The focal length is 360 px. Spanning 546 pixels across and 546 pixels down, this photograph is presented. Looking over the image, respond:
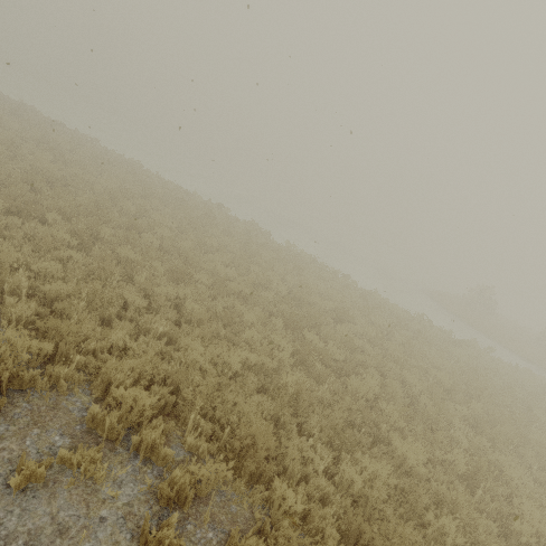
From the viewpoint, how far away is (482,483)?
6.27 meters

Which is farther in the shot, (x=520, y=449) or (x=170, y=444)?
(x=520, y=449)

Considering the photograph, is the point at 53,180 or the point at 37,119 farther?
the point at 37,119

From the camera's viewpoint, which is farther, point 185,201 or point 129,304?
point 185,201

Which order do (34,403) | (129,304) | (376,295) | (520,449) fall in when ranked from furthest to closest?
(376,295), (520,449), (129,304), (34,403)

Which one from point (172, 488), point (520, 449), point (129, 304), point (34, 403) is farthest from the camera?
point (520, 449)

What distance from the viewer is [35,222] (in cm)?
842

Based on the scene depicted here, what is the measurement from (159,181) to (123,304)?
16.0 m

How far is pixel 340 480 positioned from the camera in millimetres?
5168

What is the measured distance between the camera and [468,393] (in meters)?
11.1

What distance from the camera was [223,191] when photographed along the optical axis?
34.0 meters

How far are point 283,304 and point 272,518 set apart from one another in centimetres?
655

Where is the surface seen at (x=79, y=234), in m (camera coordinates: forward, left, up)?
(8.44, 4.52, 0.88)

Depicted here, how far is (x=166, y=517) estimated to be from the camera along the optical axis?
3.62m

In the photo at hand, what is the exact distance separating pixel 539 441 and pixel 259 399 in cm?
845

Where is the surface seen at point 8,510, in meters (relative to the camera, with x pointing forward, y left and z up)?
(3.09, 2.36, -2.12)

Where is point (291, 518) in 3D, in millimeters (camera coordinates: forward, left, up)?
(1316, -70, -937)

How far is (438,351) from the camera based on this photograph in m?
13.6

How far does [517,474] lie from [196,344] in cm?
702

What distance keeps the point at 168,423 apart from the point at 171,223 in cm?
979

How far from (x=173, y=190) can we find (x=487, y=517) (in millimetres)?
18183

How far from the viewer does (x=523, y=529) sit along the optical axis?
5.43 metres
